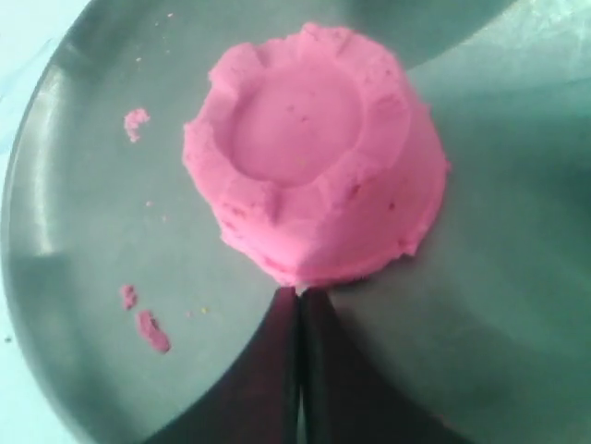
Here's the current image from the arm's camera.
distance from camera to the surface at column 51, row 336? Looking through the camera, the surface at column 51, row 336 is about 15 cm away.
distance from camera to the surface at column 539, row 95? Looking through the camera, the surface at column 539, row 95 is about 12 cm away.
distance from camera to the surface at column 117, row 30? Looking through the camera, the surface at column 117, row 30 is about 19 cm away.
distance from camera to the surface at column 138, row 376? Looking through the camera, the surface at column 138, row 376 is about 13 cm away.
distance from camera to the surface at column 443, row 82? Looking through the camera, the surface at column 443, row 82 is about 13 cm away.
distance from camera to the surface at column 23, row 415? Looking through the camera, the surface at column 23, row 415 is about 14 cm away.
